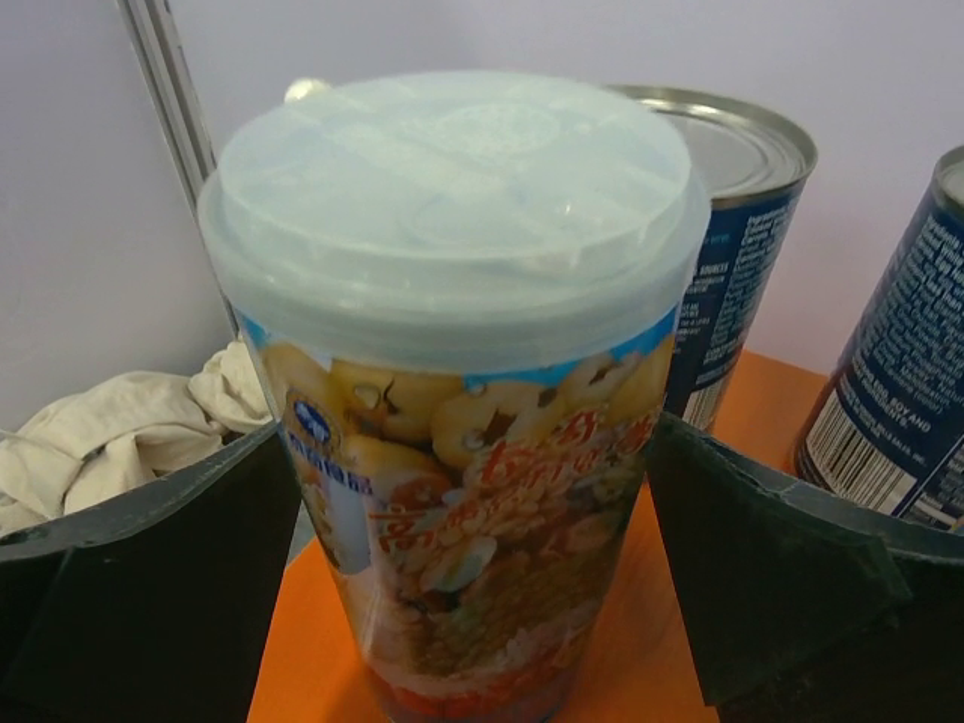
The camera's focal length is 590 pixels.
The left-right offset of the pale-lidded can at x=454, y=255 with respect to the end effector is 1 mm left.
The gap from the gripper tips to the pale plastic lid at x=437, y=222 is around 92 mm.
